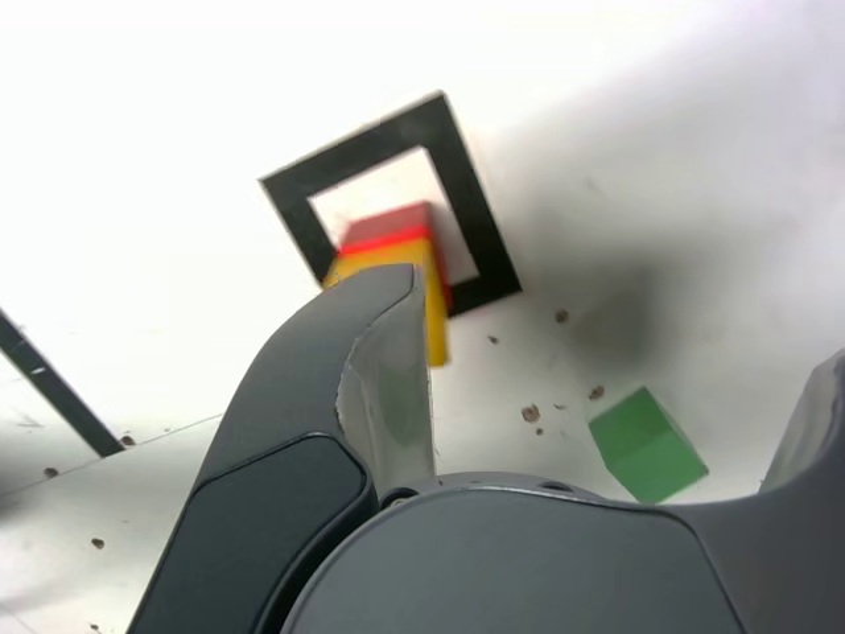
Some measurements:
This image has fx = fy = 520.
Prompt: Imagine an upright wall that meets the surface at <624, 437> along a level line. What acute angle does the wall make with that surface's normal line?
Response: Approx. 89 deg

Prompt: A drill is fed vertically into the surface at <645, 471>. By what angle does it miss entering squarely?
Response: Approx. 7 deg

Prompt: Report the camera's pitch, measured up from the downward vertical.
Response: Approx. 26 deg

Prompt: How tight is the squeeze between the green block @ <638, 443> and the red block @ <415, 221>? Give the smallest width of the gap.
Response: Approx. 13.1 centimetres

